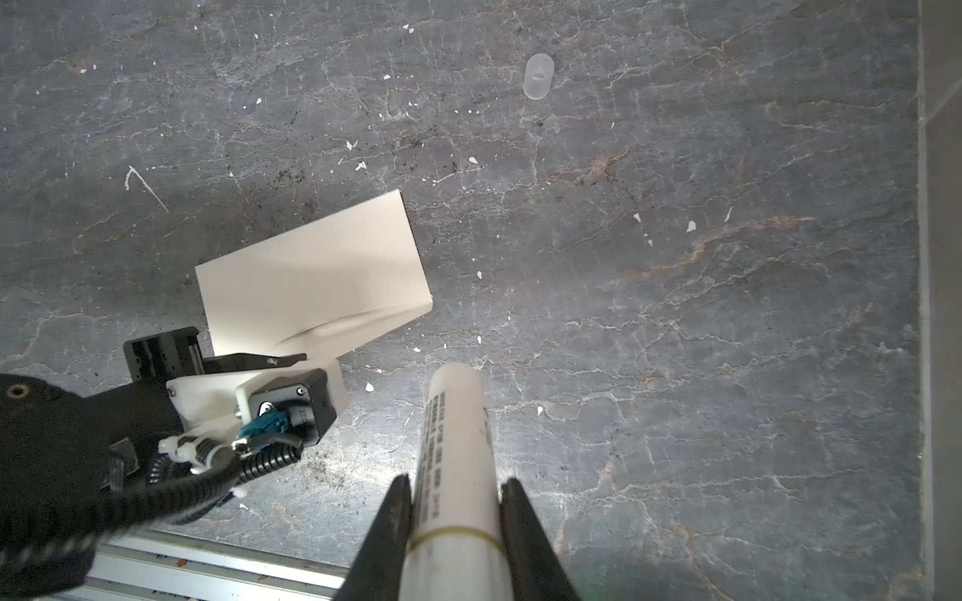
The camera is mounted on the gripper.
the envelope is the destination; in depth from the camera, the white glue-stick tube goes farther
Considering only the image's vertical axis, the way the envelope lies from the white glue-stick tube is up.
